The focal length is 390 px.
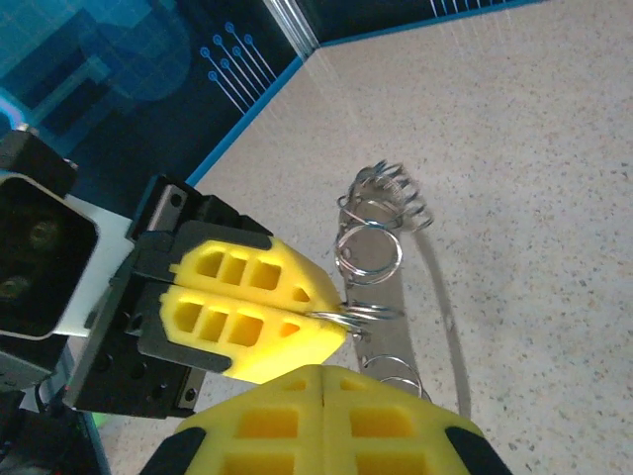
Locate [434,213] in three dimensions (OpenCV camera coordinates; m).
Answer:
(0.107, -0.026, 0.355)

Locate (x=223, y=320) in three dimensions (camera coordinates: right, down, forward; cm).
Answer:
(-3.3, 2.8, 13.6)

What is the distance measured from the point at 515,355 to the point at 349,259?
168 millimetres

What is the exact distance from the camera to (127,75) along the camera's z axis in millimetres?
659

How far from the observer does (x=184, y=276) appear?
0.142 m

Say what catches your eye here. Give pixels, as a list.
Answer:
- keyring (384, 190)

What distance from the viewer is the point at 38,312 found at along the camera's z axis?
0.123 m

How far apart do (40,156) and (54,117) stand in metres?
0.620

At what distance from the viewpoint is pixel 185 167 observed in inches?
29.96

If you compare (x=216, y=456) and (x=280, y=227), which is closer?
(x=216, y=456)

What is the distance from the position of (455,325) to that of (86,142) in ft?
2.141

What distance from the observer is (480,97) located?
0.419m

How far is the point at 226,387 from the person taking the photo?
0.362m

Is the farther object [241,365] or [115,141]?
[115,141]

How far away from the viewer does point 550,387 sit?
0.226 metres

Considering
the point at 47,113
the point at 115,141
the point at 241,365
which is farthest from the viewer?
the point at 115,141

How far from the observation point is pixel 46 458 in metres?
0.391

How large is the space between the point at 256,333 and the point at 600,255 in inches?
9.55
